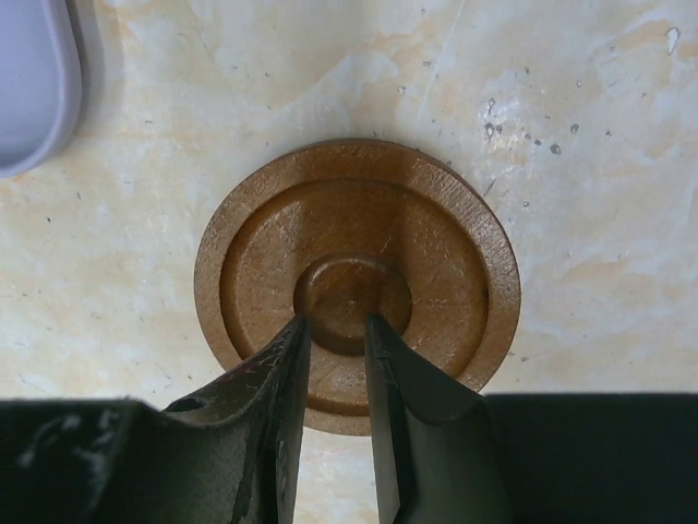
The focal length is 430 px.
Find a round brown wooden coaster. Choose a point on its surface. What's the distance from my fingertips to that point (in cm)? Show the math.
Where the fingertips would meet: at (338, 323), depth ≈ 14.9 cm
Round brown wooden coaster: at (345, 229), depth ≈ 14.1 cm
Ahead = object depth - fingertip depth = 14.1 - 14.9 = -0.8 cm
Right of the fingertips ≈ 0.2 cm
Down from the fingertips ≈ -3.2 cm
Distance = √(ahead² + right² + down²) = √((-0.8)² + 0.2² + (-3.2)²) = 3.3 cm
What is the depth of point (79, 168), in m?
0.14
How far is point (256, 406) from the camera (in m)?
0.07
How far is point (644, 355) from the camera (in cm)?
15.2
